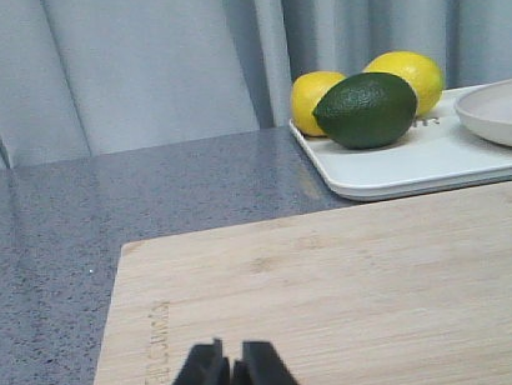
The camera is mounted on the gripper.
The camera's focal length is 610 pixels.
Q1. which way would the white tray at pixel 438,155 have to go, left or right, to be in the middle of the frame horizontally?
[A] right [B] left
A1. B

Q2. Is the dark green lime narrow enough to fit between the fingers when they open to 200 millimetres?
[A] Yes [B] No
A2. A

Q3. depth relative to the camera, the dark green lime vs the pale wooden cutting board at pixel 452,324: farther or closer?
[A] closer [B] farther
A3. B

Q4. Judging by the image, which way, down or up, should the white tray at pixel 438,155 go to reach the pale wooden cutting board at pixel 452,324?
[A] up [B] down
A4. B

